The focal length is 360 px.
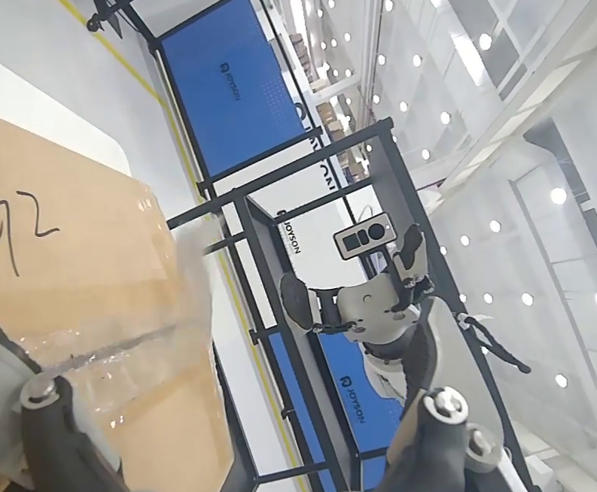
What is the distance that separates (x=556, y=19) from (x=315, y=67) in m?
2.794

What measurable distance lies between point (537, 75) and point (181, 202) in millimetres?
4018

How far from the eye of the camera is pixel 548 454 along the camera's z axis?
4.862 meters

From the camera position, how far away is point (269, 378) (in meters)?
3.005

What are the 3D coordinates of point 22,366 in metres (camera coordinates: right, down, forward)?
(-0.067, 0.029, 0.077)

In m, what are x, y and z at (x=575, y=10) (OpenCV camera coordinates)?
(2.755, -2.339, 3.929)

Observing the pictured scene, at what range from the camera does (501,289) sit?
565.1 cm

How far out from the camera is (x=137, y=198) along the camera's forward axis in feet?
0.872

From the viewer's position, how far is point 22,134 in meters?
0.164

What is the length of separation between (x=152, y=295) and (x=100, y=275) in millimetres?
54

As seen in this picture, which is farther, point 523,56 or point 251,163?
point 523,56

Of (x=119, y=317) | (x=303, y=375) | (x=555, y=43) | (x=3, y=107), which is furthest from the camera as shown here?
(x=555, y=43)

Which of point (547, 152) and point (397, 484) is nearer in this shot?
point (397, 484)

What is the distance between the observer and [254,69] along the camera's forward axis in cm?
324.2

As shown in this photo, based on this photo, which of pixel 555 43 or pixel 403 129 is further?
pixel 403 129

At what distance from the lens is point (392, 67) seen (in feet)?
18.569

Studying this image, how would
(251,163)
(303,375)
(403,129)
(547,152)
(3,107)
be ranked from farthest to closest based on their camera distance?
(403,129)
(547,152)
(251,163)
(303,375)
(3,107)

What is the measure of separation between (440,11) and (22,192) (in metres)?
5.541

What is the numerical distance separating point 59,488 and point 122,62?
123.40 inches

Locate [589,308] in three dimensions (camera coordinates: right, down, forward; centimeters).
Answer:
(355.0, 76.6, 464.2)

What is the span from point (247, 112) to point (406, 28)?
3322 mm

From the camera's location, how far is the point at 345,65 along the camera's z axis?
219.34 inches

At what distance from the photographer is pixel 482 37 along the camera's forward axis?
15.580 feet
